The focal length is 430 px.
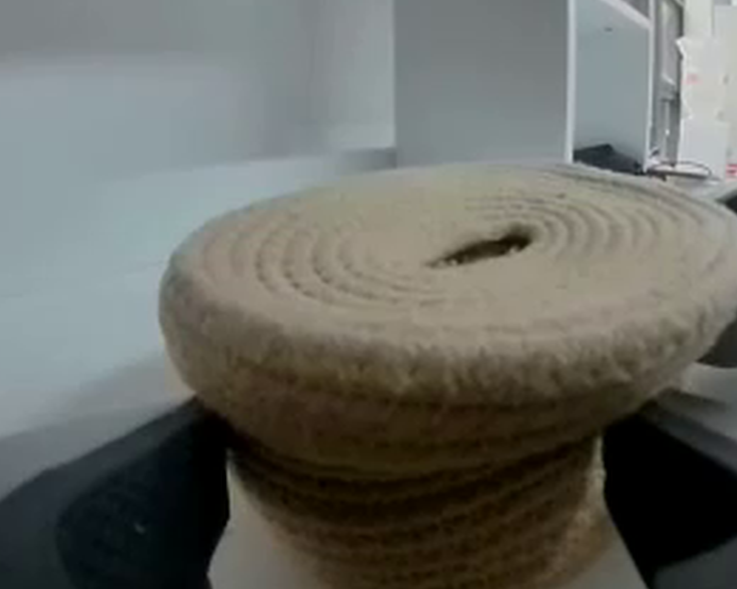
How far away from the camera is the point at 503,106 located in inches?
14.09

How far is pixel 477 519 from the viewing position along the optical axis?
0.096 metres

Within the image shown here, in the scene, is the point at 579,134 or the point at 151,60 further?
the point at 579,134

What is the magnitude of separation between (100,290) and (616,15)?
590mm

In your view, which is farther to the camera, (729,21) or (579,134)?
(729,21)

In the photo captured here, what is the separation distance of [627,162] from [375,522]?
22.11 inches

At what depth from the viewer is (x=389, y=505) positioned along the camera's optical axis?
95mm

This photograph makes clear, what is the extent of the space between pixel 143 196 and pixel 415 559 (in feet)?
1.145

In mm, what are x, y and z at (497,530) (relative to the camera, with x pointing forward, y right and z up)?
(98, 29, -59)

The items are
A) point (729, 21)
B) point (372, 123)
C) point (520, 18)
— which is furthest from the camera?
point (729, 21)

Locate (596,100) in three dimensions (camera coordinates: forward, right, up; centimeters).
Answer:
(49.5, 31.5, 26.2)

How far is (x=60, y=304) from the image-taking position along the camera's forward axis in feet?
1.094

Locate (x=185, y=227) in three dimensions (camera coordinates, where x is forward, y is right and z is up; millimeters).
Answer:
(376, -167, 56)

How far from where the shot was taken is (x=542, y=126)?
1.096 ft

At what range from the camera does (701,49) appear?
1.716m

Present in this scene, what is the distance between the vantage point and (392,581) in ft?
0.345

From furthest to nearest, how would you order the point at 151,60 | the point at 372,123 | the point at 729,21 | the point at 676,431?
the point at 729,21 > the point at 372,123 > the point at 151,60 > the point at 676,431

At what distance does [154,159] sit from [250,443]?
1.373 ft

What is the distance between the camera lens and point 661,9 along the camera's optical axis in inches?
88.76

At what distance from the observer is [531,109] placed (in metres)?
0.337

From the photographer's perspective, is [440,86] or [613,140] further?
[613,140]

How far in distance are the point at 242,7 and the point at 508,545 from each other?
534 millimetres

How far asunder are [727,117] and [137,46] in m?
3.156
